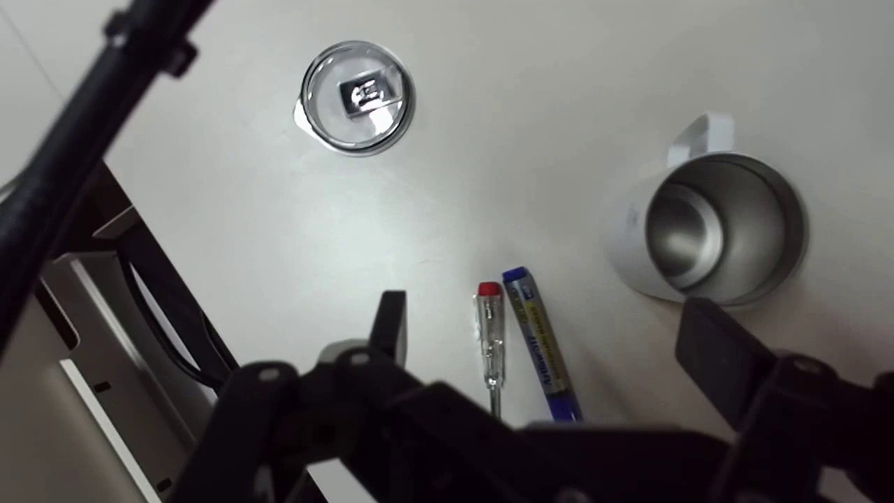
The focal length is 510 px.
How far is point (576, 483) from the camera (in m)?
0.072
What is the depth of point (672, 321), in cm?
36.6
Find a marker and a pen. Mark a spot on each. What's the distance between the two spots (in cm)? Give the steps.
Marker: at (540, 335), depth: about 35.7 cm
Pen: at (491, 335), depth: about 37.1 cm
Offset in the image plane: about 3.3 cm
Depth offset = 37.1 - 35.7 = 1.4 cm
Straight-line distance = sqrt(offset in the image plane^2 + depth offset^2) = sqrt(3.3^2 + 1.4^2) = 3.6 cm
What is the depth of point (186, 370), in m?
0.441
